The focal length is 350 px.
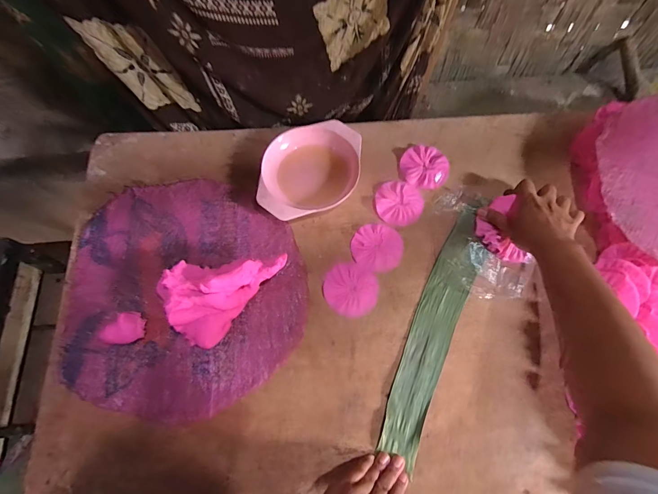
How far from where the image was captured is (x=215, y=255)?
0.51 meters

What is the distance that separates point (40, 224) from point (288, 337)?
78.1cm

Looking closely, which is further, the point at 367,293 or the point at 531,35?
the point at 531,35

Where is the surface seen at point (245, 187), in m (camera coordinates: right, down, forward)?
(-0.131, -0.093, 0.558)

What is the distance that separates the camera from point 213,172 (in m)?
0.57

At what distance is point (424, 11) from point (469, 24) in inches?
10.23

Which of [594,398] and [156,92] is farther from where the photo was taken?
[156,92]

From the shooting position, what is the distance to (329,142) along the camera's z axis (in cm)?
55.5

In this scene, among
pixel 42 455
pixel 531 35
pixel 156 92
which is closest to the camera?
pixel 42 455

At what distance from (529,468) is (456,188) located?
388mm

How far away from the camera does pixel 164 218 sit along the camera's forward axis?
535 mm

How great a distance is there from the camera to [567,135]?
1.963ft

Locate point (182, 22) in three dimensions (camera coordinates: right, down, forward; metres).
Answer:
(-0.177, -0.271, 0.428)

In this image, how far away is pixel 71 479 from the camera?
1.328ft

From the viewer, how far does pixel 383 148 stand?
23.04 inches

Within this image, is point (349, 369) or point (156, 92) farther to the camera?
point (156, 92)

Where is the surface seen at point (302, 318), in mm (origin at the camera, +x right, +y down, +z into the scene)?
(-36, 97, 483)

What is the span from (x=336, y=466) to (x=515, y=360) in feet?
0.89

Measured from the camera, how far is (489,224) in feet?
1.79

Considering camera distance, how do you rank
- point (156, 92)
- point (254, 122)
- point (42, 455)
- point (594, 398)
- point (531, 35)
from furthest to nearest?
1. point (531, 35)
2. point (254, 122)
3. point (156, 92)
4. point (42, 455)
5. point (594, 398)

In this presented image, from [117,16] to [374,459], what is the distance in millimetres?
613

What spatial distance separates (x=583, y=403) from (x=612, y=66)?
2.604 ft

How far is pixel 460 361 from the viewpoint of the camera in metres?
0.47
